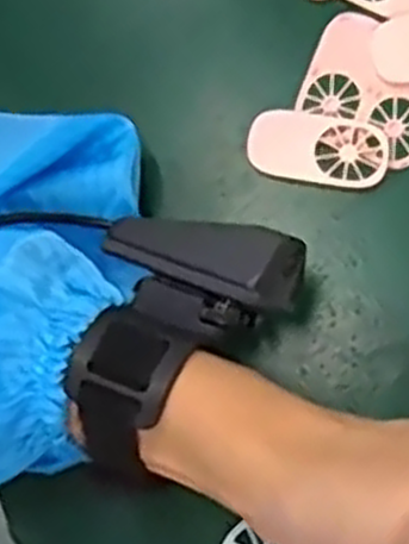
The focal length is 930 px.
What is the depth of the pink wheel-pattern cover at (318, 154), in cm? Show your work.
Edges: (247, 137), (389, 162)
Actual span ≈ 6.0 cm
Apparent span = √((389 − 247)² + (162 − 137)²) = 144 px
Distance from the camera = focal length × actual span / apparent span = 930 × 6.0 / 144 = 38.8 cm
